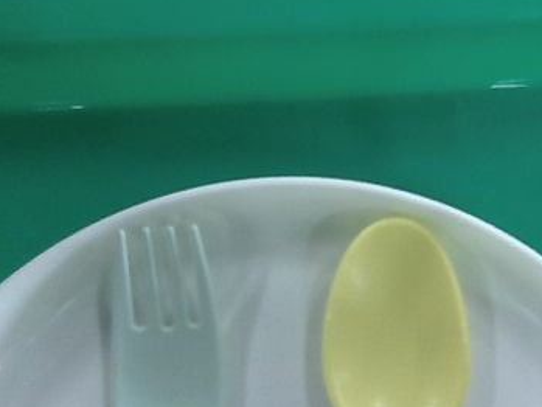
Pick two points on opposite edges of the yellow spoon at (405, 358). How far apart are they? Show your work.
Physical size ≈ 3.3 cm
Endpoints: (322, 358), (471, 358)
Size in the image = 471 - 322 = 149 px
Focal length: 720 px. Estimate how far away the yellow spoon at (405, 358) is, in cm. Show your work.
Distance = focal length * physical size / size in the image = 720 * 3.3 / 149 = 15.9 cm
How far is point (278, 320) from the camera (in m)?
0.167
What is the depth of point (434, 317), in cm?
15.9
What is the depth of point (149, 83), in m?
0.167
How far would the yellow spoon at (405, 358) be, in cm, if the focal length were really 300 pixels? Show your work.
Distance = focal length * physical size / size in the image = 300 * 3.3 / 149 = 6.6 cm
